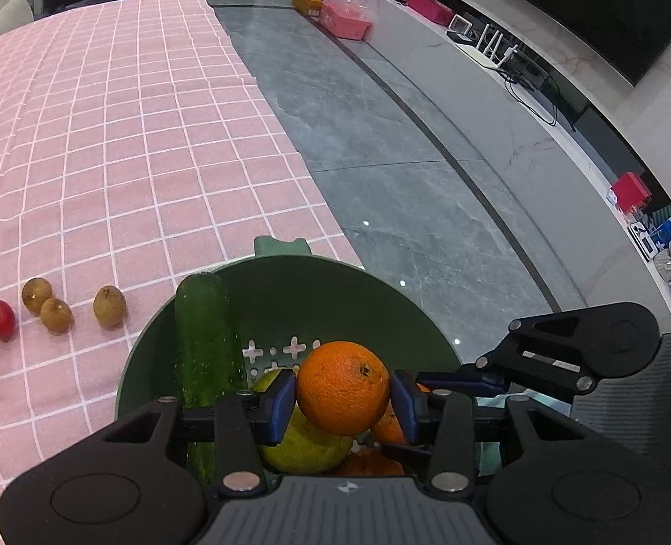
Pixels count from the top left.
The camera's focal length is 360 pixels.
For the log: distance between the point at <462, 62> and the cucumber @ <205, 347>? 1580 millimetres.
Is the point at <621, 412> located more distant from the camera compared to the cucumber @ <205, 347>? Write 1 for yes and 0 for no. 0
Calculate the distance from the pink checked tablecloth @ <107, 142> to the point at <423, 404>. 388 millimetres.
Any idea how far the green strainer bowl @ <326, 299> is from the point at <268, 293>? 38 millimetres.
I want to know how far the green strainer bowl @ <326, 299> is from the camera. 227 millimetres.
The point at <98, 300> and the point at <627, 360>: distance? 310 millimetres.
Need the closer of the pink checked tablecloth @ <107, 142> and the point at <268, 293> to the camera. The point at <268, 293>.
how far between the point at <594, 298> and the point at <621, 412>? 1262 millimetres.
